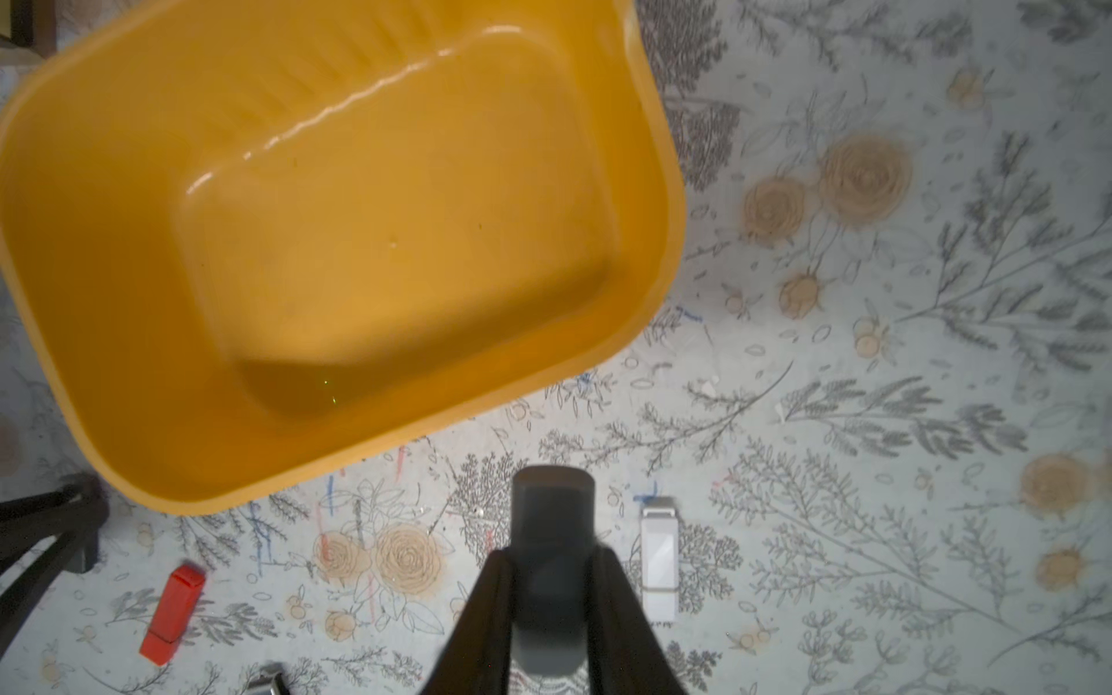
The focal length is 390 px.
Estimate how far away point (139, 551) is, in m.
0.230
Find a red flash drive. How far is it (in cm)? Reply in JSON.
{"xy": [172, 606], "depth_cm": 22.3}
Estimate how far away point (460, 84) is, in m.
0.186
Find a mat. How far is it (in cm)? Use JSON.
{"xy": [844, 482], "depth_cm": 19.0}
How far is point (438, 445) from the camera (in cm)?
20.7
